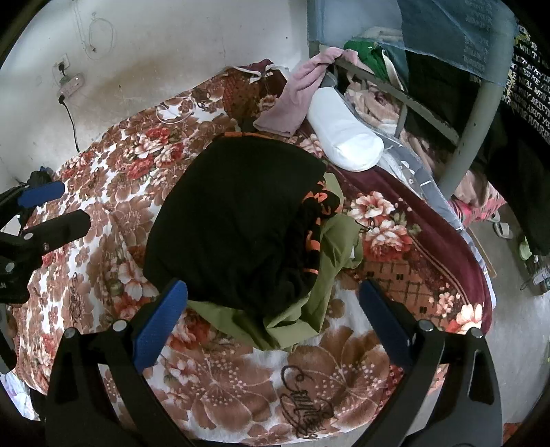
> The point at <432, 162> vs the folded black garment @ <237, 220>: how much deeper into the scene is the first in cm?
14.3 cm
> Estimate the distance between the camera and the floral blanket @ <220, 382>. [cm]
28.1 cm
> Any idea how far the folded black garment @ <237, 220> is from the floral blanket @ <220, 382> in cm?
28.3 cm
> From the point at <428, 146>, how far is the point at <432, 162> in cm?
4.4 cm
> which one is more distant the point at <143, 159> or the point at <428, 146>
the point at <143, 159>
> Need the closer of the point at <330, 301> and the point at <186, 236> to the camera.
the point at <186, 236>
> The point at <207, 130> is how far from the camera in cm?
72.0 cm
